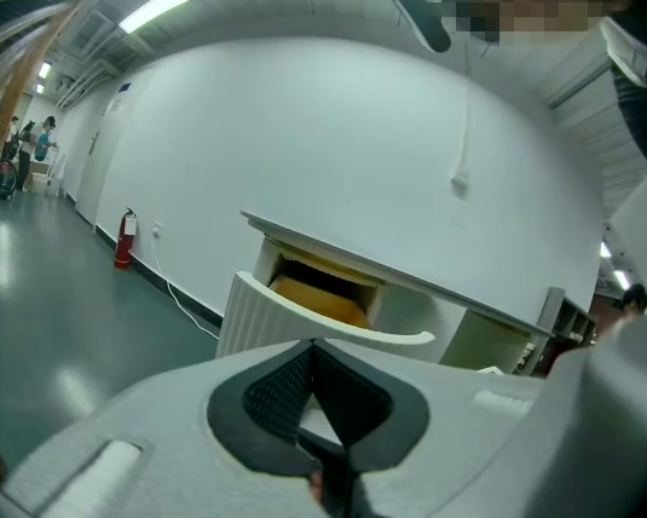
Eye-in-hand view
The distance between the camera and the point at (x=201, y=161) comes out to 0.91 m.
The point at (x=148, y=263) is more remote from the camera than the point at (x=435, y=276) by 0.17 m.
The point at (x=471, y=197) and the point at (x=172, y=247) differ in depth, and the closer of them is the point at (x=471, y=197).
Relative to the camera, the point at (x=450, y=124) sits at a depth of 0.78 m.
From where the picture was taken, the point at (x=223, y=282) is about 0.94 m away.
